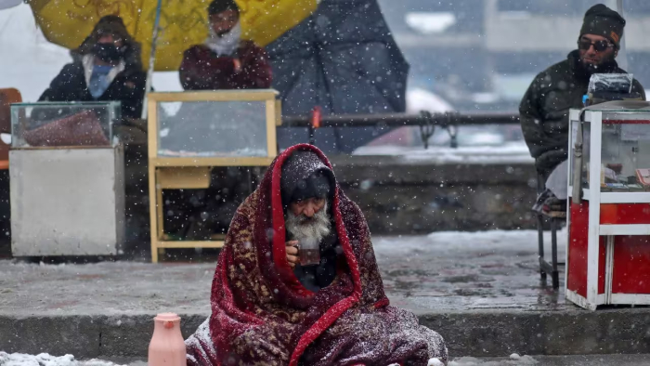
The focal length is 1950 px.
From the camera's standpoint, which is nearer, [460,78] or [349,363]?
[349,363]

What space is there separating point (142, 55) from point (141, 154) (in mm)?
875

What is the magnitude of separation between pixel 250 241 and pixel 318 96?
904cm

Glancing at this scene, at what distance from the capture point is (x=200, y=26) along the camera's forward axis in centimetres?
1686

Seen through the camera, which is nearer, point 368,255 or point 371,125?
point 368,255

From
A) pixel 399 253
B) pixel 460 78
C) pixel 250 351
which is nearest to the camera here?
pixel 250 351

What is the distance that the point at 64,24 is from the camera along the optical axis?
16859 millimetres

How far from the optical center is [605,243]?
1116cm

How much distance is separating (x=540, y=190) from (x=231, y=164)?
2642 mm

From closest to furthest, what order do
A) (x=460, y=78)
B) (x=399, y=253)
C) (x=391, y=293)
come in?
(x=391, y=293) → (x=399, y=253) → (x=460, y=78)

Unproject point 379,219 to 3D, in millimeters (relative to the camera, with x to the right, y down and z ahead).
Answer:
(496, 335, 17844)

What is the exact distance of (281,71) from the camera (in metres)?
18.1

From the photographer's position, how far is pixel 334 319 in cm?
909

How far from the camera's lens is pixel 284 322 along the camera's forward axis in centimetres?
919

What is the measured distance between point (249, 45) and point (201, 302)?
5.20 m

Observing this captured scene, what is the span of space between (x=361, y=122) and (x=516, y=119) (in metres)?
1.96

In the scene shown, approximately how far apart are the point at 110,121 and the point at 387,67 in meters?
3.84

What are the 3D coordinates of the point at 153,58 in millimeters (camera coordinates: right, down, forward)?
(-1479, -1078, 16859)

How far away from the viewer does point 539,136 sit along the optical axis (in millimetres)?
13555

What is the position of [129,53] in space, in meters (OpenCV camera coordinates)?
(-1.71, -1.13, 17.03)

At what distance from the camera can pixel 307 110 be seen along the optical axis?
18.3 m

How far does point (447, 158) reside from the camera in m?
18.2

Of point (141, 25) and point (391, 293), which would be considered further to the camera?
point (141, 25)
